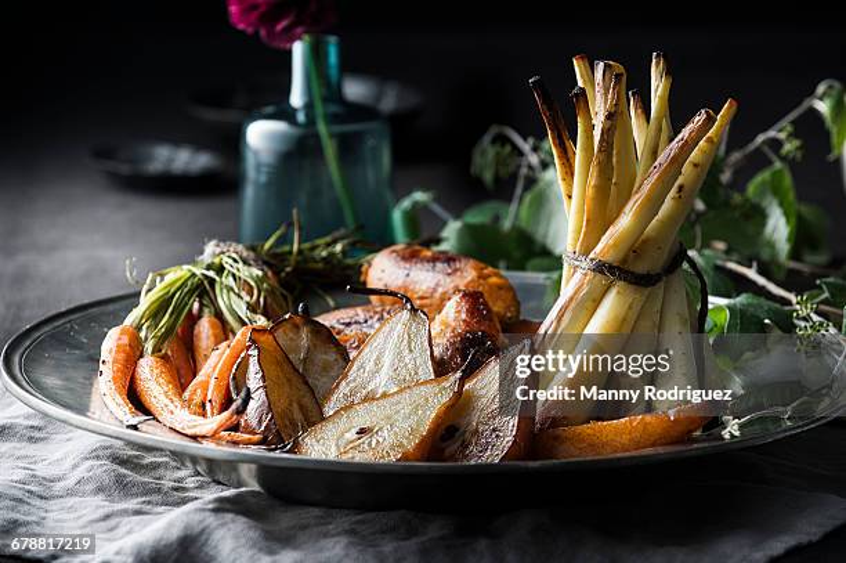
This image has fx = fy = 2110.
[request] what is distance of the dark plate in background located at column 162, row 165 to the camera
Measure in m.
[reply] It's about 1.862 m away.
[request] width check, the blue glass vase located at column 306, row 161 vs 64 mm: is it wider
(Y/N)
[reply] Y
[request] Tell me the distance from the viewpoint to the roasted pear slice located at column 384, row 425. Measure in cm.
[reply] The camera is 92.5 cm from the roasted pear slice located at column 384, row 425.
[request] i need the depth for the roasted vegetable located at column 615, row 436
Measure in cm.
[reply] It's 94.0 cm away.
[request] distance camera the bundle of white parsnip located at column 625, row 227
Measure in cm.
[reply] Roughly 96.6 cm.
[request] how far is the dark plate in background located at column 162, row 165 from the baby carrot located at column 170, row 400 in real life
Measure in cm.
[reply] About 86.6 cm apart.
